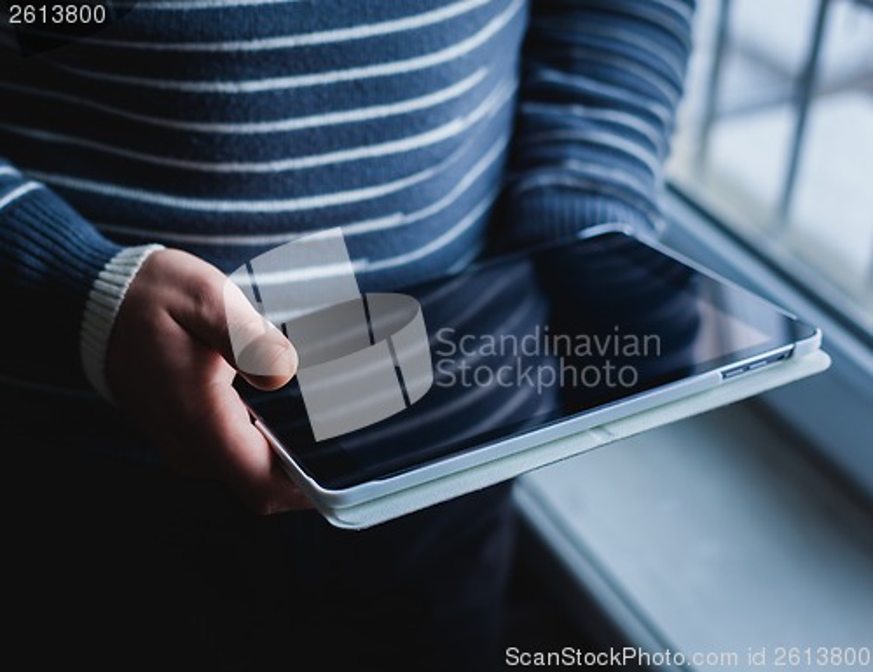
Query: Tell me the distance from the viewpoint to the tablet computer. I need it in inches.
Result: 26.2 inches.
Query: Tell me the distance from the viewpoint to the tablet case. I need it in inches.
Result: 23.8 inches.
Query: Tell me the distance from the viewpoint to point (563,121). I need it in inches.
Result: 30.5 inches.
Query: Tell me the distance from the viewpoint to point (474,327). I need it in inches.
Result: 27.1 inches.
